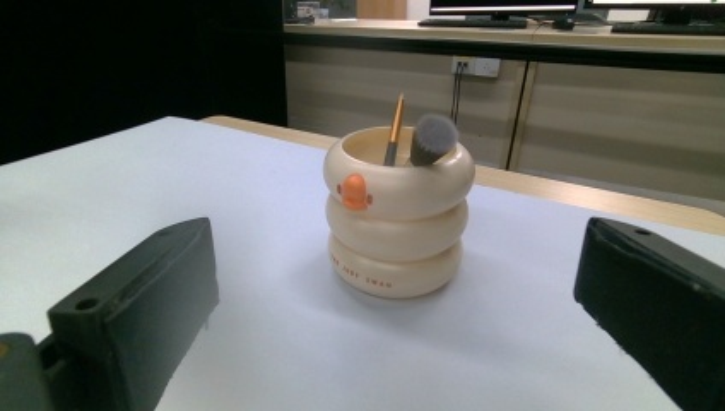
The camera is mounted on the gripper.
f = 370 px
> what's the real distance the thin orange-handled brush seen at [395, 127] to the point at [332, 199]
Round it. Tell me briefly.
7 cm
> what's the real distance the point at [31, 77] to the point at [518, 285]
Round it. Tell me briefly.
97 cm
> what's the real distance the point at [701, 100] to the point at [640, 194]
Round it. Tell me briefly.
34 cm
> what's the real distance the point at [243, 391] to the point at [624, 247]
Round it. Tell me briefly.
20 cm
